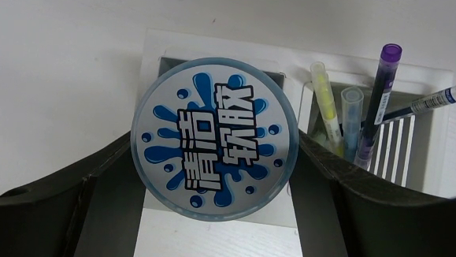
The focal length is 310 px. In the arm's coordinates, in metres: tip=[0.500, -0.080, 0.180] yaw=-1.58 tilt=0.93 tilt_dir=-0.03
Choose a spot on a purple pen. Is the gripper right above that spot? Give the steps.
Purple pen: pixel (391, 51)
Where the gripper would land: (218, 133)
Offset right in the picture: about 0.089 m
Offset up in the picture: about 0.040 m
Picture right, in the arm's axes = (cos(yaw), sin(yaw)) = (cos(-1.58), sin(-1.58)) = (-0.009, -1.000)
Picture up, in the arm's axes = (-sin(yaw), cos(yaw)) = (1.000, -0.009)
Move = offset right * picture right + offset up * picture up = 0.089 * (-0.009, -1.000) + 0.040 * (1.000, -0.009) = (0.039, -0.089) m
New position = tip + move = (0.500, -0.080) + (0.039, -0.089) = (0.539, -0.169) m
Length of the move = sqrt(0.039^2 + (-0.089)^2) = 0.097 m
Lined up (within 0.02 m)? 0.097 >= 0.02, so no
